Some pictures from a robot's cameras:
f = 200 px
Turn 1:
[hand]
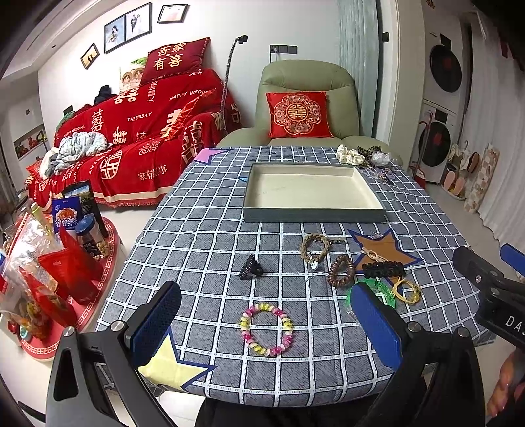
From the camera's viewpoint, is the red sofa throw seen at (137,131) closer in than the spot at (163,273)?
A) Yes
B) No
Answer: B
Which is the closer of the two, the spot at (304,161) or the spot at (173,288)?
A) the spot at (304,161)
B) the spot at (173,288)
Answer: B
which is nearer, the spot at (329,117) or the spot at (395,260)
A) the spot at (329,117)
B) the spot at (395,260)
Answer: B
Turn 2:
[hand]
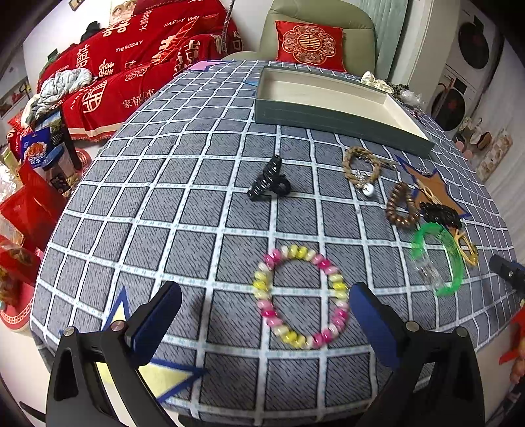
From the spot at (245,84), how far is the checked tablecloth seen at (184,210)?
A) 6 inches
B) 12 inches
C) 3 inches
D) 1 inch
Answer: B
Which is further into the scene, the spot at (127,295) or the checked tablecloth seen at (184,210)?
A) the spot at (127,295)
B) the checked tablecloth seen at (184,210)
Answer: B
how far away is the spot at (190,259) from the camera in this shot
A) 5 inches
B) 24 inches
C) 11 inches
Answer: A
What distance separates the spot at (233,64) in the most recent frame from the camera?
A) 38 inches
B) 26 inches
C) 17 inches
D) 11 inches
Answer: C
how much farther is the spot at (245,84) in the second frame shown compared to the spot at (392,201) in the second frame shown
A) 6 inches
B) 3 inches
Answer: A
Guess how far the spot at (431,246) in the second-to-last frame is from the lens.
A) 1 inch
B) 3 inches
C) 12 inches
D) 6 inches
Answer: C
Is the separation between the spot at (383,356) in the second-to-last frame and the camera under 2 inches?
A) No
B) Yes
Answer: A
